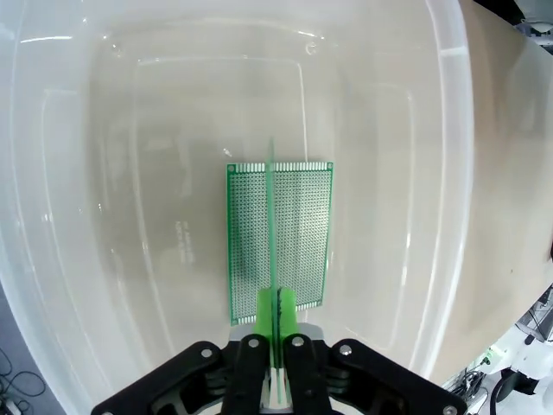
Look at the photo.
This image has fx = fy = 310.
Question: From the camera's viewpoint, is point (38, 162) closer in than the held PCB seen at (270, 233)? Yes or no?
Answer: yes

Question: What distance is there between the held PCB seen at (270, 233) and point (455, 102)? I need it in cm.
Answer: 14.2

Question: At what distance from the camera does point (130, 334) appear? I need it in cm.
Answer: 19.3

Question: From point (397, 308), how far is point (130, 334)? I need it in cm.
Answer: 25.6

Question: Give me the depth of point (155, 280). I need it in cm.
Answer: 19.3

